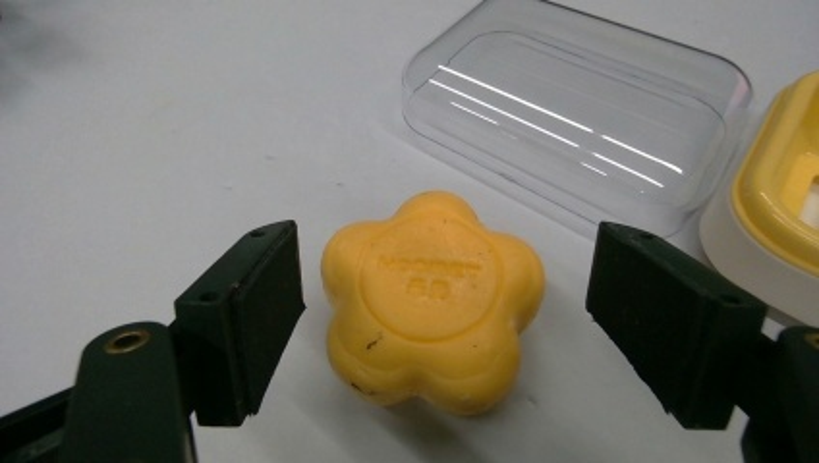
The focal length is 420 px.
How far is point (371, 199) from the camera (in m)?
0.169
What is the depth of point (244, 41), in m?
0.236
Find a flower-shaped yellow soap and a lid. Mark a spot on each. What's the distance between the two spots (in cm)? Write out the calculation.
Flower-shaped yellow soap: at (435, 280), depth ≈ 10.9 cm
Lid: at (576, 108), depth ≈ 19.4 cm
Difference in the image plane ≈ 9.9 cm
Depth difference = 19.4 - 10.9 = 8.5 cm
Straight-line distance = √(difference in the image plane² + depth difference²) = √(9.9² + 8.5²) = 13.0 cm
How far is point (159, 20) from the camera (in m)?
0.253
